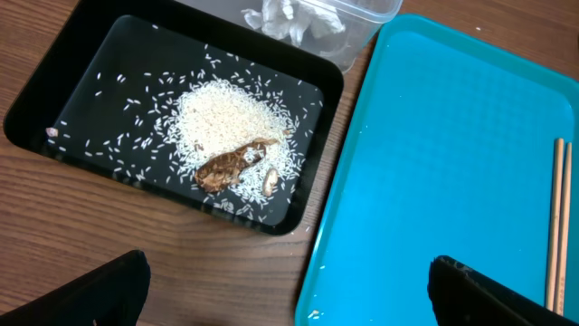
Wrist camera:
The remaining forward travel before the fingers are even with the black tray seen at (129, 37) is 272 millimetres.
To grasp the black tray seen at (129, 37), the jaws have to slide left.
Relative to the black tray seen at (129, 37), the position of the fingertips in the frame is lower.
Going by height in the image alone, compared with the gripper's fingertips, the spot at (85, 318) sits lower.
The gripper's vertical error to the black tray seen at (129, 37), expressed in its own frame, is 56 millimetres up.
